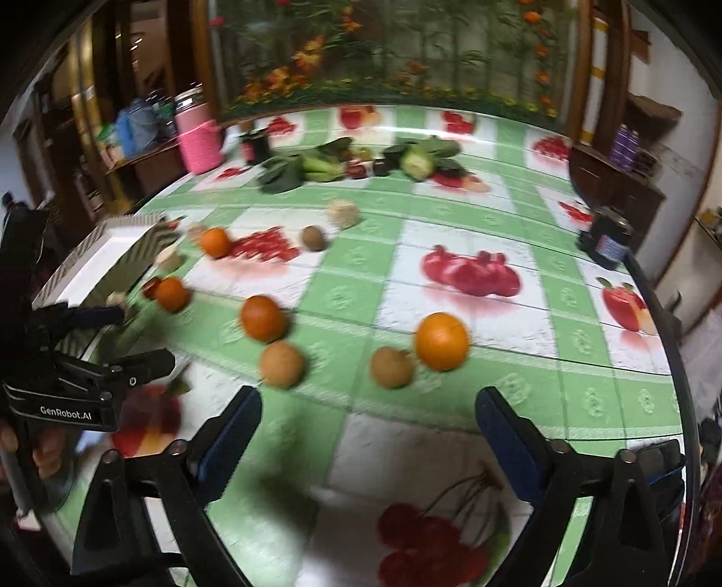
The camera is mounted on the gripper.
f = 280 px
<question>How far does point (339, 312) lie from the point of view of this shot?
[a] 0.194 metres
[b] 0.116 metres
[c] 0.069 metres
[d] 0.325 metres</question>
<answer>[a]</answer>
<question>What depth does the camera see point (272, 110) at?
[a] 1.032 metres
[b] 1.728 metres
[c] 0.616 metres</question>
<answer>[a]</answer>
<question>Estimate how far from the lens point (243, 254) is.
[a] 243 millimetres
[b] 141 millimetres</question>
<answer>[a]</answer>
